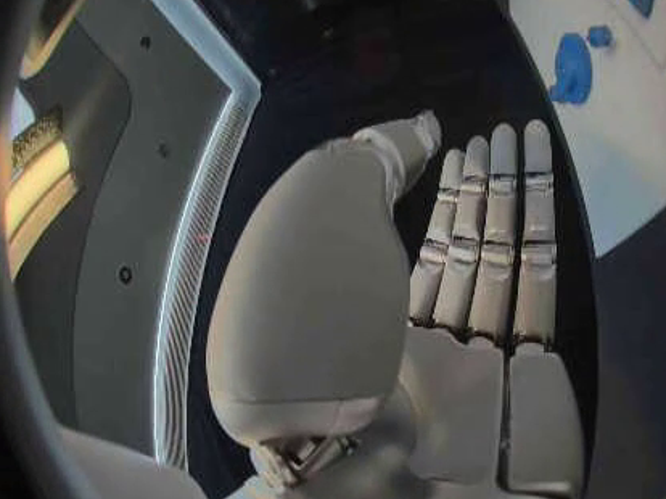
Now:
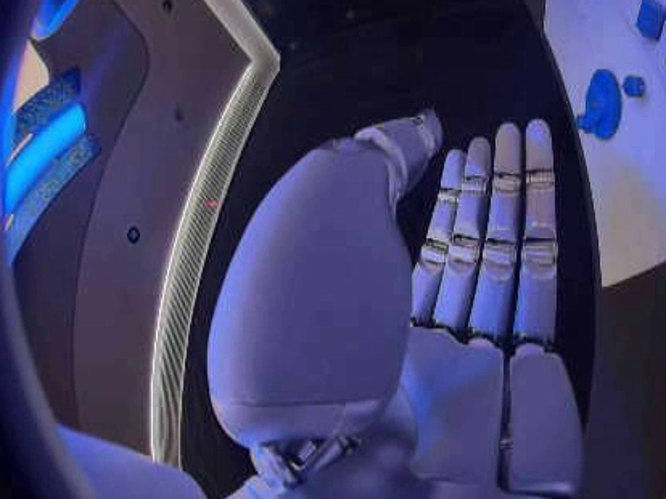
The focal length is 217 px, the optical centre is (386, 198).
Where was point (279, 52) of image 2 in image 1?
[259, 79]
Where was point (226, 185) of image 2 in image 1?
[214, 218]
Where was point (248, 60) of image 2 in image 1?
[228, 90]
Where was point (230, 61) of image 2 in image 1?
[211, 93]
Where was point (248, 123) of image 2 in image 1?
[233, 153]
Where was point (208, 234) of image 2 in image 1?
[200, 268]
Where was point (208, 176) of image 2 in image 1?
[196, 209]
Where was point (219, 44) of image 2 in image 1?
[200, 76]
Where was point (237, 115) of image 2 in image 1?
[221, 146]
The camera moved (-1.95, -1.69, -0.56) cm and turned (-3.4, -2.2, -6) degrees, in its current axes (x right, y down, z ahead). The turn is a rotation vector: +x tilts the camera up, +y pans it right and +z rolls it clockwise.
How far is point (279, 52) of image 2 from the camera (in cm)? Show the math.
Same point in image 1: (259, 79)
Lens distortion: too large to triangulate
Estimated depth: about 164.0 cm
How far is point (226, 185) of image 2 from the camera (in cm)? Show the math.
Same point in image 1: (214, 218)
Lens distortion: too large to triangulate
Estimated depth: about 135.3 cm
